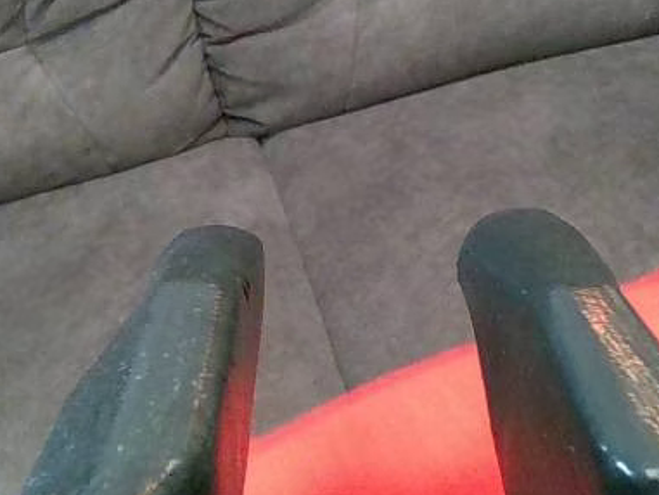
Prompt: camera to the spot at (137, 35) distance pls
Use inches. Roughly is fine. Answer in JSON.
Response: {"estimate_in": 23}

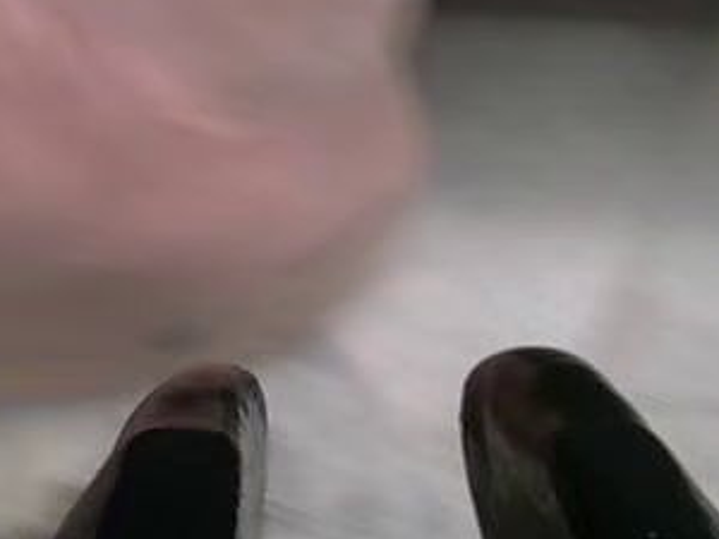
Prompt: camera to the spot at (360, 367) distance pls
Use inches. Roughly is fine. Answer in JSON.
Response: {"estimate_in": 25}

